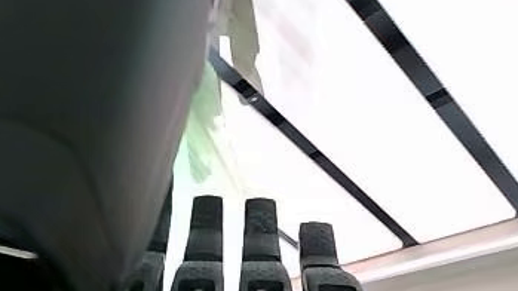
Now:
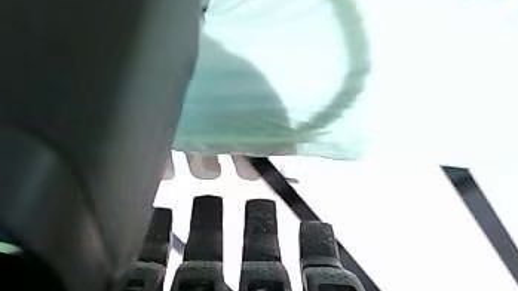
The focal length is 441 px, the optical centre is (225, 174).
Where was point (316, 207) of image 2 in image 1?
[420, 46]
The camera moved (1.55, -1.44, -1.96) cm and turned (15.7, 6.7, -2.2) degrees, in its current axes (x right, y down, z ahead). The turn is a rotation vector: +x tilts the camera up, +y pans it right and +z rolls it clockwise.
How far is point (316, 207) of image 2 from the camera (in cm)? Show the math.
Match in image 1: (420, 46)
Lens distortion: small
With the camera's turn undone = (420, 46) rotated by (-15.7, -6.7, 2.2) degrees = (357, 179)
Disparity in x = 357 - 316 = 41 px
Pixels from centre = 357 - 225 = 132 px
Depth = (focal length * move right - pixels from centre * move ahead) / disparity = (441 * 1.55 - 132 * (-1.96)) / 41 = (683.55 - (-258.72)) / 41 = 942.27 / 41 = 23.0 cm
